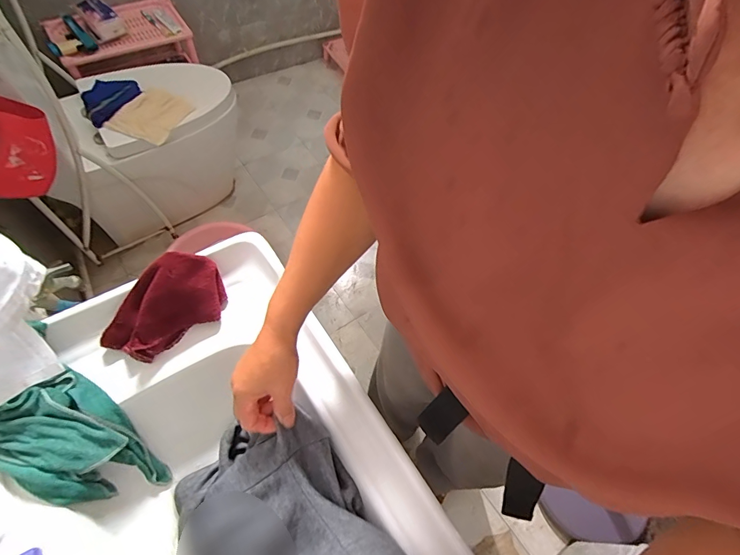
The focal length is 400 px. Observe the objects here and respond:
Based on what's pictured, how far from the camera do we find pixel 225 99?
133.9 cm

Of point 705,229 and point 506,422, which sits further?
point 506,422

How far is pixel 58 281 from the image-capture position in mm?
762

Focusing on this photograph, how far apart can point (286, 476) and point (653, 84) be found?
471 mm

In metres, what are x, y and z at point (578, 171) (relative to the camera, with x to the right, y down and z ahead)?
(0.093, -0.047, 0.177)

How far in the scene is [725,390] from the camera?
167 mm

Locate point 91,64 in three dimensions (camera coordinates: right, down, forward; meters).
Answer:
(-0.994, -0.761, 1.414)

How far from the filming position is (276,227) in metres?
1.652

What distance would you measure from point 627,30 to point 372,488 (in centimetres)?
48.3

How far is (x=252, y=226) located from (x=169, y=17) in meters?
0.859

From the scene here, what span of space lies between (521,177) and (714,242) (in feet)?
0.282

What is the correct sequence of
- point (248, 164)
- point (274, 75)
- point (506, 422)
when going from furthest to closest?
point (274, 75)
point (248, 164)
point (506, 422)

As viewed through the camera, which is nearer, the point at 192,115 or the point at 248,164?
the point at 192,115

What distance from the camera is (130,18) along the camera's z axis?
1.509 metres

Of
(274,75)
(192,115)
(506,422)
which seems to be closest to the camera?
(506,422)

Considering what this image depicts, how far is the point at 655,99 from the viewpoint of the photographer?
0.144 metres

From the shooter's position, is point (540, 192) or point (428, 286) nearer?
point (540, 192)

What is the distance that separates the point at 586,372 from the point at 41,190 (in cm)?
132.2

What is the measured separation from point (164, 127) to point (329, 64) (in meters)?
1.229

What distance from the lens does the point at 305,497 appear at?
445 mm

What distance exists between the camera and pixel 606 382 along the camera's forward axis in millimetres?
199

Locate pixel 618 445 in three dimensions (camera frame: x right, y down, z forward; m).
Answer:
(0.124, 0.085, 0.199)

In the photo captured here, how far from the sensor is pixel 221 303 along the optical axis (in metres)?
0.578
